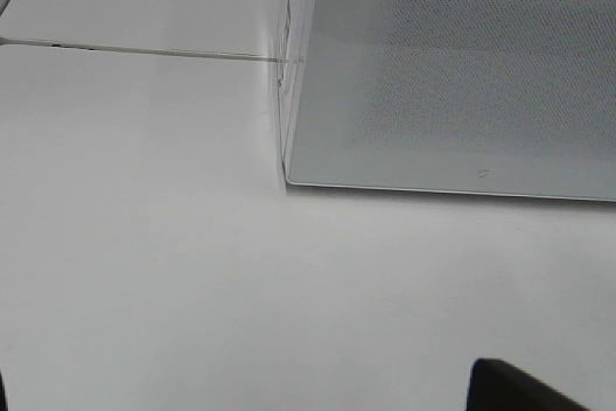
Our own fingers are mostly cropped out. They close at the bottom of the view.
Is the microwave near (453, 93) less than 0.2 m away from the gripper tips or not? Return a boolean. false
